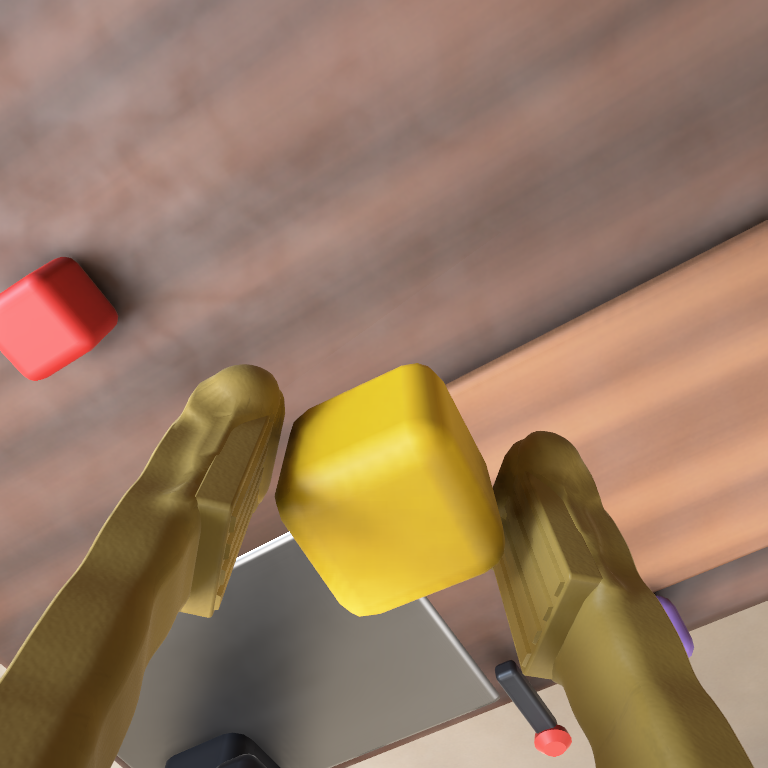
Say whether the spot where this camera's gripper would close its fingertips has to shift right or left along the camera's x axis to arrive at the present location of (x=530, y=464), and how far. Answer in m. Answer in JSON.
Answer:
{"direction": "right", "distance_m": 0.027}

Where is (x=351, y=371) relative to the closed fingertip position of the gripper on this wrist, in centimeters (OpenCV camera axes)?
(-1.4, -2.2, 15.3)

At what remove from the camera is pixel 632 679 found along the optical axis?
0.089 m

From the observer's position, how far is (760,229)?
254 mm

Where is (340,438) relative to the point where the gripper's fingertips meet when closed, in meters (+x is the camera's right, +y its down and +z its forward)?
(-0.008, -0.008, -0.024)

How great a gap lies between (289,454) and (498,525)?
3.7 cm

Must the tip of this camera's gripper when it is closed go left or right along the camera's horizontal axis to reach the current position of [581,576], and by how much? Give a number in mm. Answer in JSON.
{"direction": "right", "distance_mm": 29}

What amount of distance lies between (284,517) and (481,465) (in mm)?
38

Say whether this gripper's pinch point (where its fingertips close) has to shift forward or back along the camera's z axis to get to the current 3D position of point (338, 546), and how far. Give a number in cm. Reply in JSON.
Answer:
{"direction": "back", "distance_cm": 2.7}

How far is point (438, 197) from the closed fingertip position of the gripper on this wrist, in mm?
151

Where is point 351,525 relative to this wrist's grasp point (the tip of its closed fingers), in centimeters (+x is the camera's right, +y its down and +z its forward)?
(-0.6, 0.6, -2.8)

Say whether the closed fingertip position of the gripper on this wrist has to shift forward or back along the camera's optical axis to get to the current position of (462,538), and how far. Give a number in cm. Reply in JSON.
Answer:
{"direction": "back", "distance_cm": 2.7}

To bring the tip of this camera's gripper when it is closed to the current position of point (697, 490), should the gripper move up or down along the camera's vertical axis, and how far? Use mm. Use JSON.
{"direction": "down", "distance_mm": 31}

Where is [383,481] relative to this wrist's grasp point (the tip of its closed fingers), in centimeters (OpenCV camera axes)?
(0.0, -0.2, -3.2)

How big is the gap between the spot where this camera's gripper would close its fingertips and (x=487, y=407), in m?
0.156

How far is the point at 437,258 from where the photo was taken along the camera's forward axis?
26.7 cm

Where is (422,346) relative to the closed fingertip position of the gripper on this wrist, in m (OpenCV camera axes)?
(0.016, -0.032, 0.148)

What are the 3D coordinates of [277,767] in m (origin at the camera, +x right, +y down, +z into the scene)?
(-0.063, 0.225, 0.395)

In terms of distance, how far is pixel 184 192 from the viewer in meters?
0.256

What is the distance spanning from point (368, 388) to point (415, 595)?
1.45 inches
